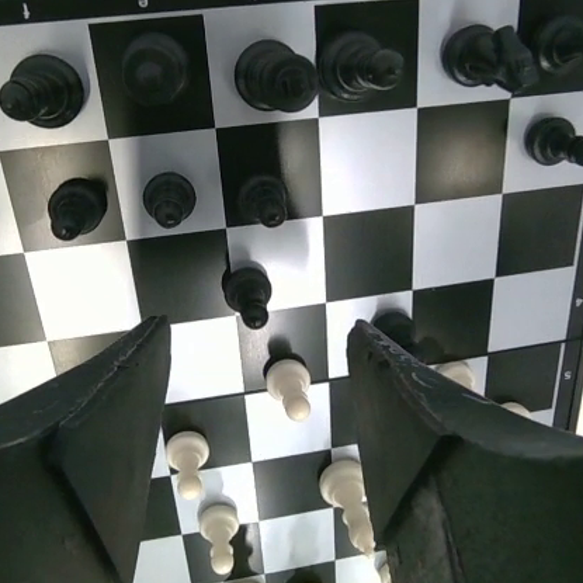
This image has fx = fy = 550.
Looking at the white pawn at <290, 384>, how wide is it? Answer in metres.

0.014 metres

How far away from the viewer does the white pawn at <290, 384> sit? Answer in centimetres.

19.1 centimetres

